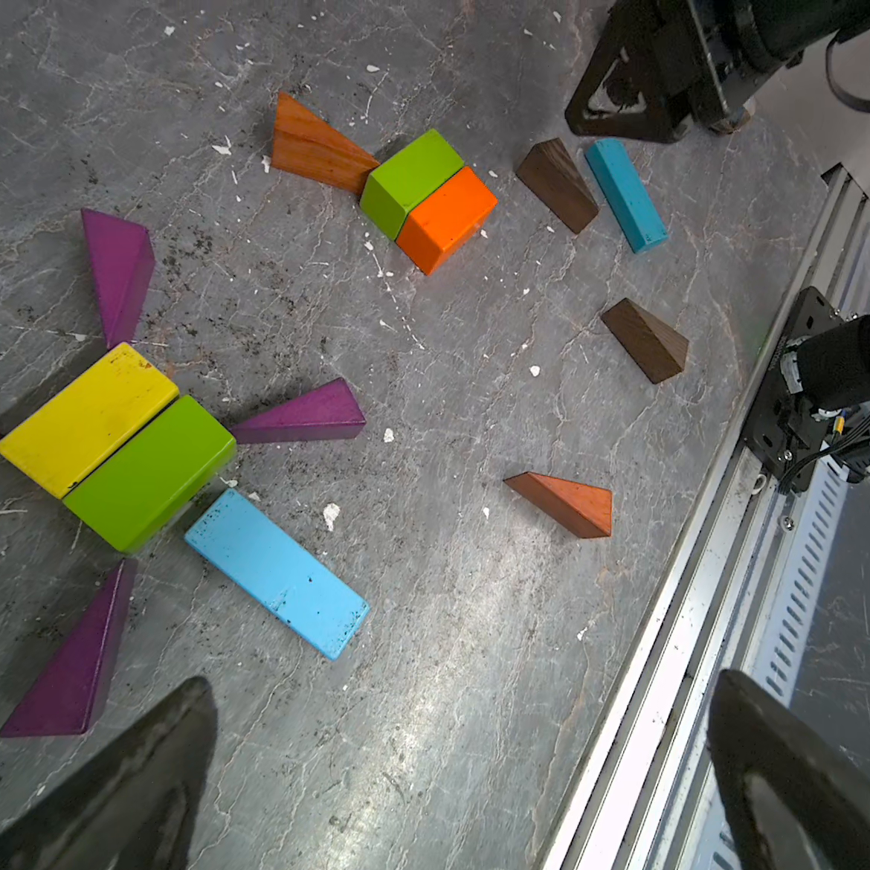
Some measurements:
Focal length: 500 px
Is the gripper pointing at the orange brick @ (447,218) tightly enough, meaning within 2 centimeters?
no
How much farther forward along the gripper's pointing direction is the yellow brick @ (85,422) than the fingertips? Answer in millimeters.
It's 118 millimeters.
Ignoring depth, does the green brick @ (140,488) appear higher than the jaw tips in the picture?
Yes.
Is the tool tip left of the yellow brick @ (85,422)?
no
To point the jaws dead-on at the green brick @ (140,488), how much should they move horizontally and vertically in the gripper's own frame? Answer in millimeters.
To center the green brick @ (140,488) on the tool axis, the gripper moves 131 millimeters left and 24 millimeters down.
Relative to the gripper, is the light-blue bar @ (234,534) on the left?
yes
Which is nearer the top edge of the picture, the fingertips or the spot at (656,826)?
The fingertips are nearer the top of the picture than the spot at (656,826).
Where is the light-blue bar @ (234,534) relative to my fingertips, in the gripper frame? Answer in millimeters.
Using the gripper's own axes, the move from the fingertips to the light-blue bar @ (234,534) is 103 millimeters left, 54 millimeters down and 119 millimeters forward.
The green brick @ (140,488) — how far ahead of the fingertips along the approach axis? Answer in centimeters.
The green brick @ (140,488): 10.9 centimeters.
